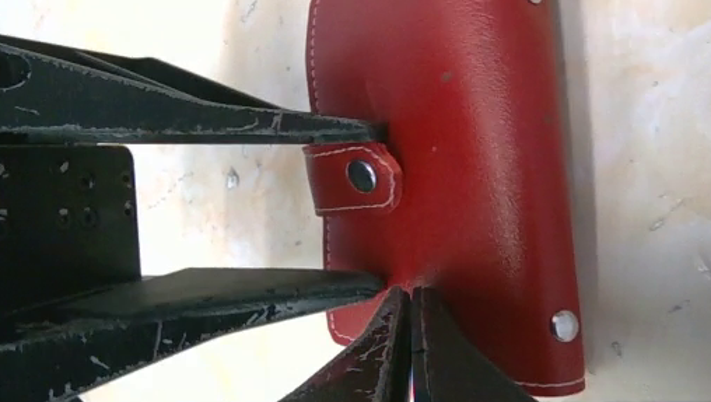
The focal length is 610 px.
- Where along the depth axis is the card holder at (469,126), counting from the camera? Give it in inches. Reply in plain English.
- 5.2 inches or so.
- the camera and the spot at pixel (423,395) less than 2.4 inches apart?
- No
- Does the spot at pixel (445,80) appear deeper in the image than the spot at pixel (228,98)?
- No
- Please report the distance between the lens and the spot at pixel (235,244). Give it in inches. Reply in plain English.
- Roughly 9.7 inches from the viewpoint.
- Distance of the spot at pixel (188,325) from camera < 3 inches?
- No
